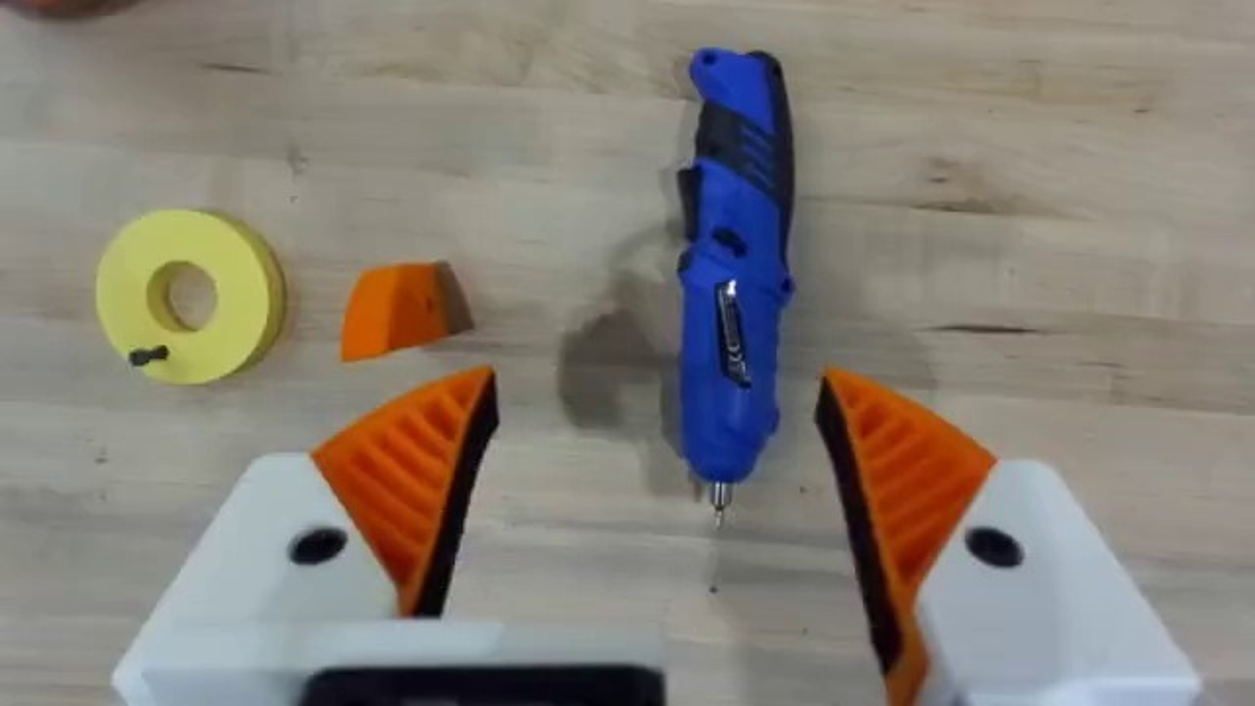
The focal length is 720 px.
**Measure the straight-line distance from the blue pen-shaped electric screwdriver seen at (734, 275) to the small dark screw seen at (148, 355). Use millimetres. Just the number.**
289

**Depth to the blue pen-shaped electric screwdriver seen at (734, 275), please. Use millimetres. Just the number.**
329

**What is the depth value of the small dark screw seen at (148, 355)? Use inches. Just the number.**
13.9

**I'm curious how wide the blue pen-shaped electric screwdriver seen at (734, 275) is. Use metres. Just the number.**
0.052

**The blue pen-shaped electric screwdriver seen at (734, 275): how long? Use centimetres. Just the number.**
20.1

